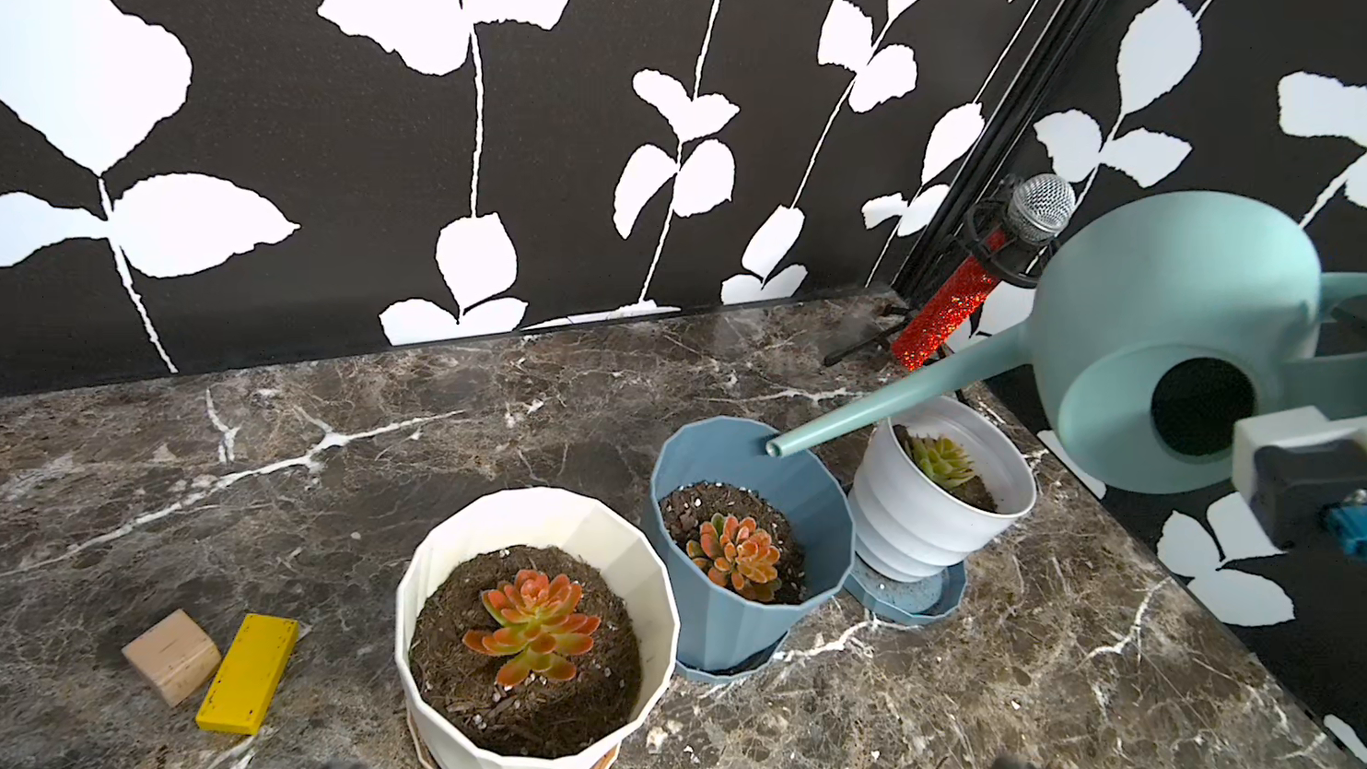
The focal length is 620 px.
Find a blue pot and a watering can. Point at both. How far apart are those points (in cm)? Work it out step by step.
Blue pot: pixel (716, 448), depth ≈ 44.2 cm
Watering can: pixel (1183, 302), depth ≈ 29.9 cm
Difference in the image plane ≈ 22.8 cm
Depth difference = 44.2 - 29.9 = 14.3 cm
Straight-line distance = √(difference in the image plane² + depth difference²) = √(22.8² + 14.3²) = 26.9 cm
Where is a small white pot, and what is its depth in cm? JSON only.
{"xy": [519, 517], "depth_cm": 35.4}
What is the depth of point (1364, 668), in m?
0.627
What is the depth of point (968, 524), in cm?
46.3
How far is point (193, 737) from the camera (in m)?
0.333
